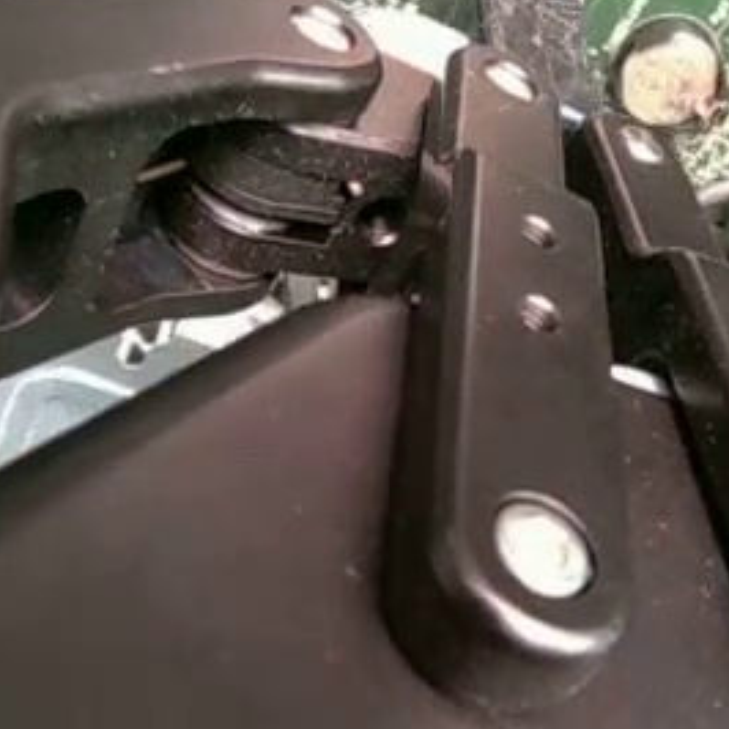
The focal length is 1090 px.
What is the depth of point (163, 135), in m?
0.102
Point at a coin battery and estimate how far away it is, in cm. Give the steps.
Position in the image: (664, 72)
Edges: (615, 56), (725, 87)
Span in pixels = sqrt((725 - 615)**2 + (87 - 56)**2) = 114 px
True span ~ 2.3 cm
Depth = focal length * true span / span in pixels = 1090 * 2.3 / 114 = 22.0 cm
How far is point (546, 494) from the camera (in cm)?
7.4
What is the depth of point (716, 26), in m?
0.208
